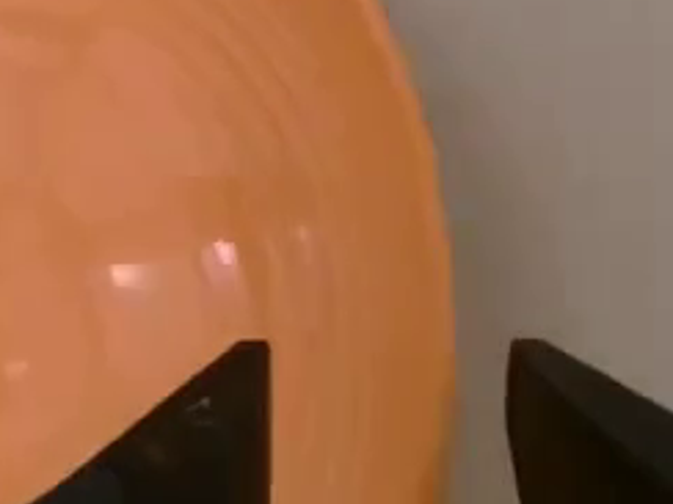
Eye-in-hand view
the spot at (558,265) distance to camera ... 6 in
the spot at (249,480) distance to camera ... 3 in
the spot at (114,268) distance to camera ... 7 in
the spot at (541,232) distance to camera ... 6 in
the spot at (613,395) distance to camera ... 4 in
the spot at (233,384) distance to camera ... 4 in
